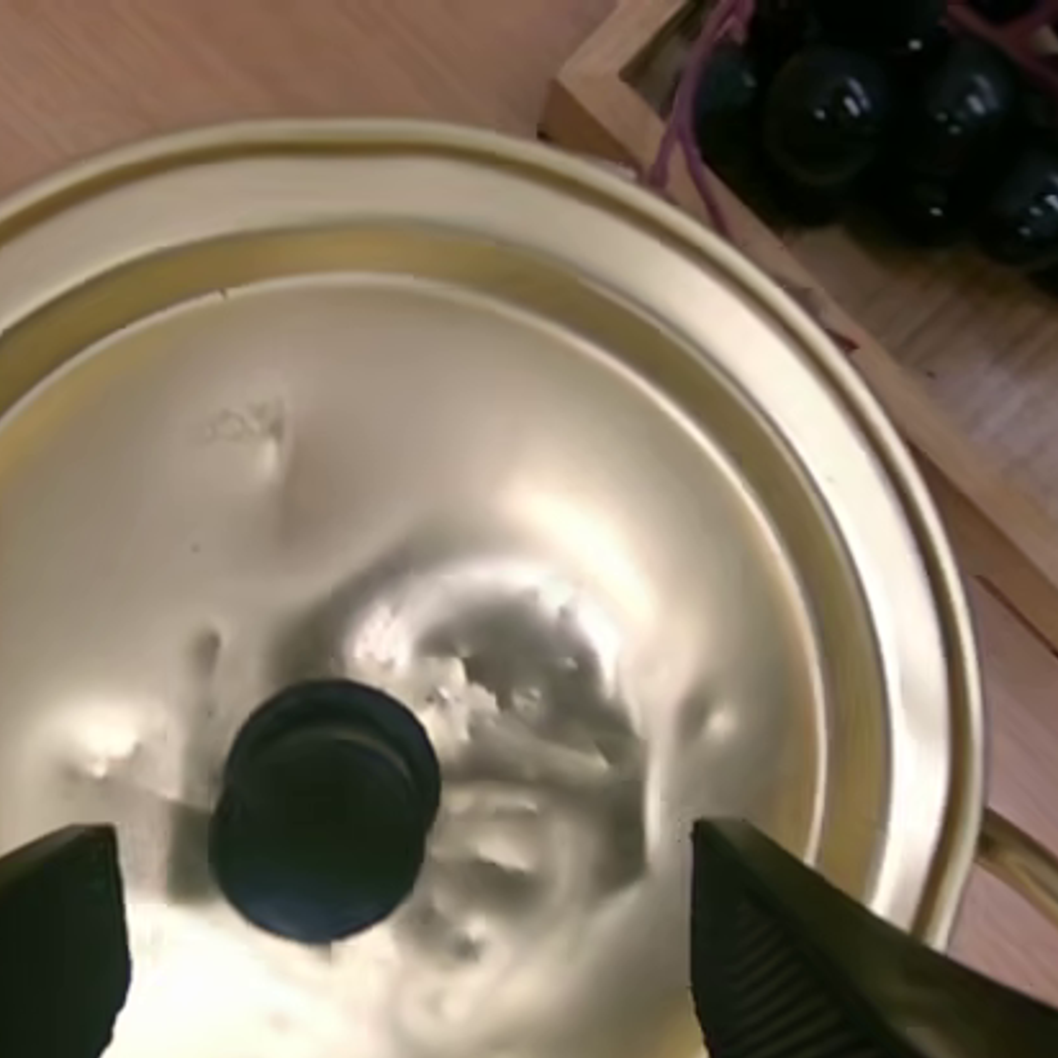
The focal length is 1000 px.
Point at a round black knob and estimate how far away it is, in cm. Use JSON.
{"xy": [327, 807], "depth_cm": 10.6}
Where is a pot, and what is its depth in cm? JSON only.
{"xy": [412, 412], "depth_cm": 13.3}
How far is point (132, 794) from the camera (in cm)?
13.2
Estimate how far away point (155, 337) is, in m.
0.131
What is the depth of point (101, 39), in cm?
19.2
